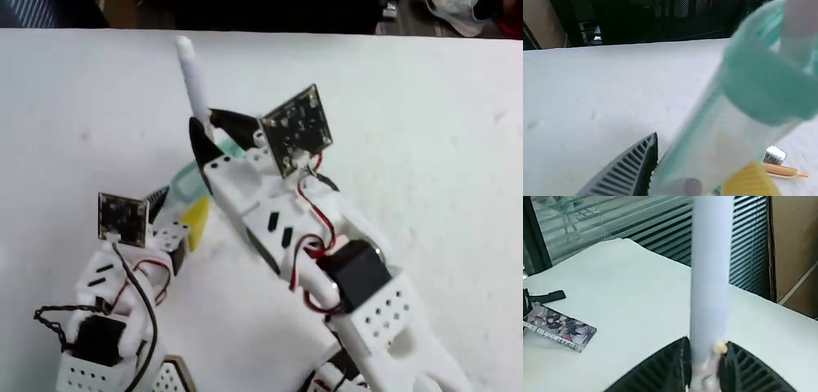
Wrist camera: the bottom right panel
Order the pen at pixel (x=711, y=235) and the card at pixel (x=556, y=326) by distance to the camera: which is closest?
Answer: The pen
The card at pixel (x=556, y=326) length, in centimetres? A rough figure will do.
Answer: 9 cm
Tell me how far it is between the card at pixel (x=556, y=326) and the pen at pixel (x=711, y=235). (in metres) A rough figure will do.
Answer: 0.45 m
